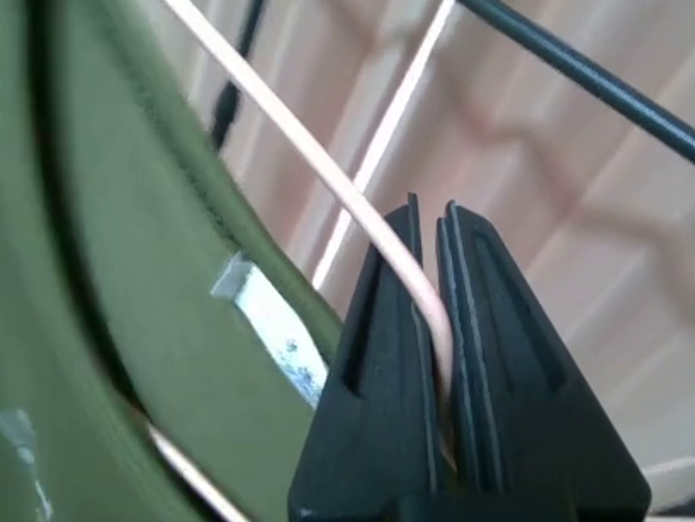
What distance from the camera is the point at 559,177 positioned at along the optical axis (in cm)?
65.9

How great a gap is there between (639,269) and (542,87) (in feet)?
0.86

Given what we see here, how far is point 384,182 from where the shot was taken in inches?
31.78

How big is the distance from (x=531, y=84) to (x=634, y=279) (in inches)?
11.12

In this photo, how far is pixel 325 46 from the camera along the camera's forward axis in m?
0.74

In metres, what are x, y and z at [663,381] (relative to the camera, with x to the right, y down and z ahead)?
(0.425, 0.163, 0.705)

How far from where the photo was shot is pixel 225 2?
833 mm

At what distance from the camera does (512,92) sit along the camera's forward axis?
2.132ft

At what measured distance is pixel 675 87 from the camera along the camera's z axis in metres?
0.55

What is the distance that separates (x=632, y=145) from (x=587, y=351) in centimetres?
30.1

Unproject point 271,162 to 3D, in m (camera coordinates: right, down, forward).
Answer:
(-0.127, -0.168, 0.945)

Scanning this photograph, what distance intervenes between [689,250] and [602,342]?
17.6cm

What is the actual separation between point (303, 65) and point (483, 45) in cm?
26.8

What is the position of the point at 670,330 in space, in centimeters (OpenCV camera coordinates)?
(41.5, 9.0, 67.1)

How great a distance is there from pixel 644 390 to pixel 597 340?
9.3 cm

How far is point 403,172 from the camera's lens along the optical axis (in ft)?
2.55

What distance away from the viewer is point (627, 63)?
556 millimetres

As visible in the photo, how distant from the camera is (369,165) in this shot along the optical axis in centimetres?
81.2
